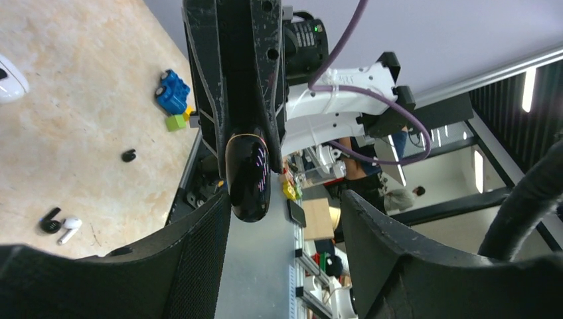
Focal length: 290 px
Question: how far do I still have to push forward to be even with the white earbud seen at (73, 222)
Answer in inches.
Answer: around 2.9 in

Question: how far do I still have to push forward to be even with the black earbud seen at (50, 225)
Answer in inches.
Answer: around 2.4 in

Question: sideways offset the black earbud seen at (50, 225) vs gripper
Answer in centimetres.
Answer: left 25.7 cm

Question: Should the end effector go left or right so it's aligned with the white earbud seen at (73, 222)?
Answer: left

